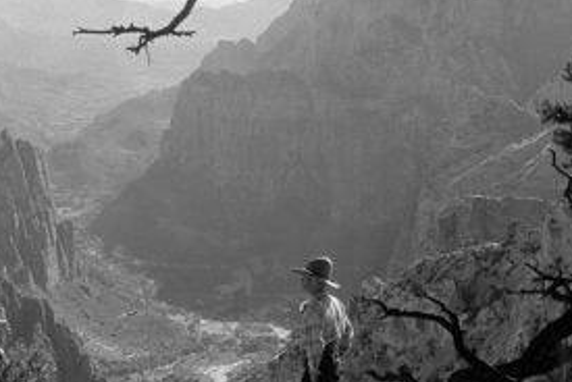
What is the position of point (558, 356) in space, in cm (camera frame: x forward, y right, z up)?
(430, 114, -70)

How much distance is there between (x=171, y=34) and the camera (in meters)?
5.20

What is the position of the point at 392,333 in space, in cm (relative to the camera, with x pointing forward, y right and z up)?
(3157, 330, -451)

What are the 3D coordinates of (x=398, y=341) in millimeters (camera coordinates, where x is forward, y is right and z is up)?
(31232, 3455, -4716)

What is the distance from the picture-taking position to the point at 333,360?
8.82 meters

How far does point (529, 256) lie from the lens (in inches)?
1264

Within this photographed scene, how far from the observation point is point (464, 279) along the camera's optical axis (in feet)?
110

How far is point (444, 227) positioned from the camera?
69392mm

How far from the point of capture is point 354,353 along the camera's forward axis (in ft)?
101

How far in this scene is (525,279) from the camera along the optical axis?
32.7m

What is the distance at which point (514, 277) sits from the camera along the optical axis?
32603mm

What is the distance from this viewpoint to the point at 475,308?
105 ft

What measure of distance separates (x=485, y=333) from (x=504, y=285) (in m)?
1.89

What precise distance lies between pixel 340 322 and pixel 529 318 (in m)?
20.1
